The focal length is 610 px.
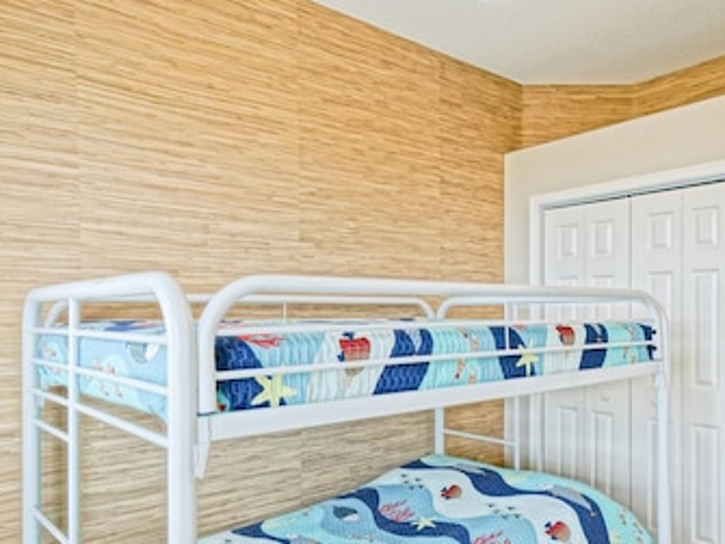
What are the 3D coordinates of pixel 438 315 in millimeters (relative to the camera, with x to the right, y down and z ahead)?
(395, 222, 3041)

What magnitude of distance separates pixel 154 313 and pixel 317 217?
78cm

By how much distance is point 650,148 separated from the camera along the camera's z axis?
2.79 metres

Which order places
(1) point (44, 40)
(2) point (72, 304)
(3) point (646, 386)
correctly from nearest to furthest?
(2) point (72, 304) < (1) point (44, 40) < (3) point (646, 386)

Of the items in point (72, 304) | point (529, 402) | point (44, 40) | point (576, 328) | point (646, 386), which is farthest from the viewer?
point (529, 402)

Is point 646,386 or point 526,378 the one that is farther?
point 646,386

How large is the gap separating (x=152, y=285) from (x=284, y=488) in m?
1.65

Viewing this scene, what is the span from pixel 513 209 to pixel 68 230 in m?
2.23

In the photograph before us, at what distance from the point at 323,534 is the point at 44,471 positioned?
0.95 m

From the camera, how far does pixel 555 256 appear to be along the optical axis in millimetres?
3325

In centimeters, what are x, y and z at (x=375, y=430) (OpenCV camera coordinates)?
(8, 76, 292)

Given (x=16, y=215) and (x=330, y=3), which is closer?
(x=16, y=215)

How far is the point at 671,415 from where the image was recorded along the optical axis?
2.70 meters

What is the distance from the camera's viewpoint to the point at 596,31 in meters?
2.91

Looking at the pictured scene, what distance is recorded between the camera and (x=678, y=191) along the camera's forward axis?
272 centimetres

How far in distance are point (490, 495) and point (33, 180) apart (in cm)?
197

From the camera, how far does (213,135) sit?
102 inches

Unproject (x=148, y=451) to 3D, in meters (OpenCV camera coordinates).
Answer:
(-0.75, 0.66, 2.35)

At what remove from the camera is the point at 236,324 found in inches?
75.6

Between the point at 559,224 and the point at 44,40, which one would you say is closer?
the point at 44,40

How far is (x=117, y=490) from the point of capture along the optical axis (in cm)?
231

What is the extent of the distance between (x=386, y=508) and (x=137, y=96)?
181 centimetres

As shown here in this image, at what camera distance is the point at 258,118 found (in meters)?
2.70
